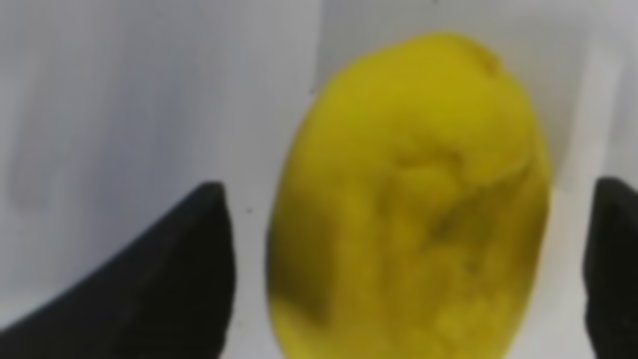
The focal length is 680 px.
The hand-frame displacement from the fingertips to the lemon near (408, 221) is 0.001 m to the right, 0.006 m up and 0.007 m back.
